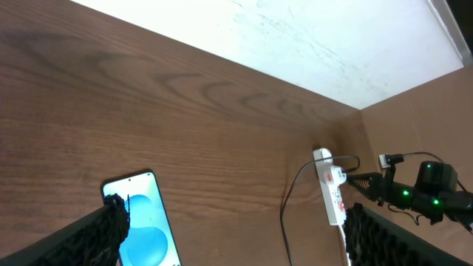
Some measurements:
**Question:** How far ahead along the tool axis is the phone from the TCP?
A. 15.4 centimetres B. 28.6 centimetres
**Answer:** A

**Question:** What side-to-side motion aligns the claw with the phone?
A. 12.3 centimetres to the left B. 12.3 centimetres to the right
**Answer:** A

